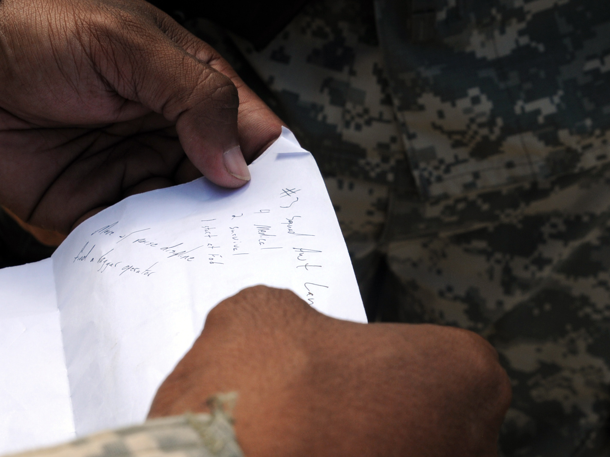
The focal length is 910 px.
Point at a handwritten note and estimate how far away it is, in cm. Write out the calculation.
Location: (188, 274)
Endpoints: (64, 351), (326, 194)
Apparent span = √((326 - 64)² + (351 - 194)²) = 305 px
Real span ≈ 14.9 cm
Distance from the camera = focal length · real span / apparent span = 910 · 14.9 / 305 = 44.5 cm
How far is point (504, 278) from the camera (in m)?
0.611
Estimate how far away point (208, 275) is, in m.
0.437
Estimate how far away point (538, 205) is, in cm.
58.3
